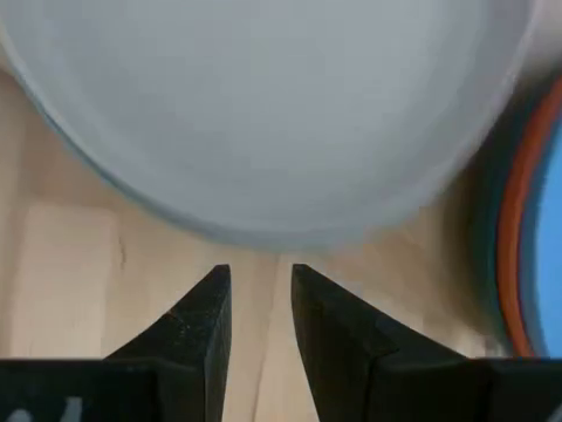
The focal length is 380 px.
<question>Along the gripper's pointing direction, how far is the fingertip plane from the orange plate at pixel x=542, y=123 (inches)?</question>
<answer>2.6 in</answer>
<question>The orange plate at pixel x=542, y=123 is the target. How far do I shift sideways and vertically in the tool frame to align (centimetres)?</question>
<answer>right: 12.1 cm, then up: 3.5 cm</answer>
